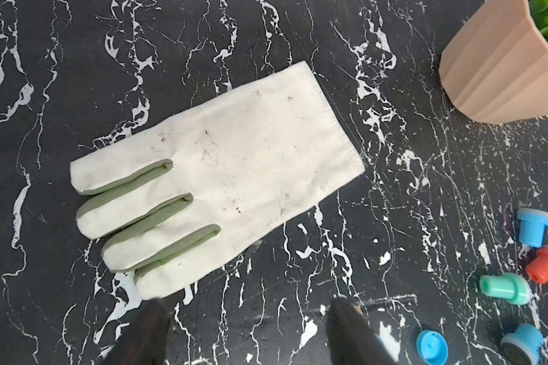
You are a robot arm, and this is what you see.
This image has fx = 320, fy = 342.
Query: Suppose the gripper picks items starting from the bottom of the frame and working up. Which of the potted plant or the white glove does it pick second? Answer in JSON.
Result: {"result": "the potted plant"}
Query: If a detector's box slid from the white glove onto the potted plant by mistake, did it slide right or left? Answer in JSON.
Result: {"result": "right"}
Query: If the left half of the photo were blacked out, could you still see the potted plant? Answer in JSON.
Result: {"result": "yes"}
